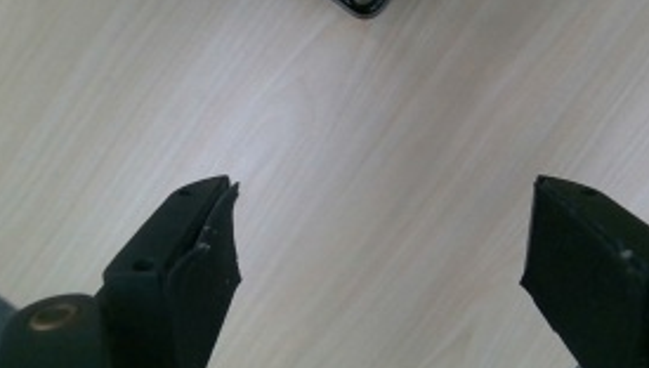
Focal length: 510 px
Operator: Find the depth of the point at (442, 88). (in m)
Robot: 0.320
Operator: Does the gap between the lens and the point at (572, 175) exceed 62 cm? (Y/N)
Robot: N
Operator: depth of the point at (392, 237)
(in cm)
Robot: 33.1
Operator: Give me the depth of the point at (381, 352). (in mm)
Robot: 340
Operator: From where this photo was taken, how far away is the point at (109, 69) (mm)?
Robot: 328
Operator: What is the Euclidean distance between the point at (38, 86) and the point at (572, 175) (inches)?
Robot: 13.6
